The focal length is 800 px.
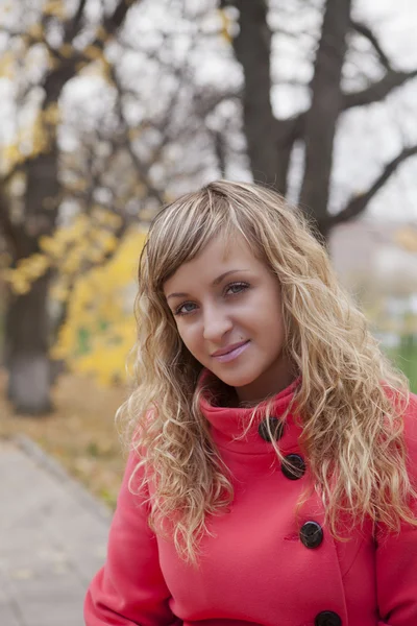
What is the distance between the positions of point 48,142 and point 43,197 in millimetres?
1489

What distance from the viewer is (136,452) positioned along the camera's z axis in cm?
206

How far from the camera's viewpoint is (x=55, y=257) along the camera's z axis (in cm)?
1040

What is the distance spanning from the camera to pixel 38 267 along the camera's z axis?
10.3 m

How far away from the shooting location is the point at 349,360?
1822 millimetres

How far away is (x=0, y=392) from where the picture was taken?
14414 mm

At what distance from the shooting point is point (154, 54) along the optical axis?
21.5ft

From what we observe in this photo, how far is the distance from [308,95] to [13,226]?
6184 mm

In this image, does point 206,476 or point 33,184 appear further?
point 33,184

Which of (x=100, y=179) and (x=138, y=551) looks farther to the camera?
(x=100, y=179)

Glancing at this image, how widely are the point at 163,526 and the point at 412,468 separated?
597 millimetres

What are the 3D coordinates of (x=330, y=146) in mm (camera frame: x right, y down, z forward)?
(757, -1028, 4961)

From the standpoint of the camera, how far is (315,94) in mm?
4910

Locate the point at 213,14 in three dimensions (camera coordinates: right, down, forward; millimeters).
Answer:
(35, -2219, 5961)

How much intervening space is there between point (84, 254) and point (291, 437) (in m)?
8.40

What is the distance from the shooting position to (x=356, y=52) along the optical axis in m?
5.82

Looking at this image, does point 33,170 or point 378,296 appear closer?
point 33,170

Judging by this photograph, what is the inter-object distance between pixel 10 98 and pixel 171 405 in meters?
8.84

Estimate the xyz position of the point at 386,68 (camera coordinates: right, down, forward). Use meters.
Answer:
(1.30, -1.79, 5.88)

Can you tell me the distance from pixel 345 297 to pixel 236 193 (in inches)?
15.2

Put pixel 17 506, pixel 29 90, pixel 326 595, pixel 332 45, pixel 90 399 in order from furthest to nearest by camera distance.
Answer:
pixel 90 399
pixel 29 90
pixel 17 506
pixel 332 45
pixel 326 595

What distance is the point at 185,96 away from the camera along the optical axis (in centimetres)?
715

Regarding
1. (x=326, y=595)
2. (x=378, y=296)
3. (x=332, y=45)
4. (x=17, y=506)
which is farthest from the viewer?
(x=378, y=296)
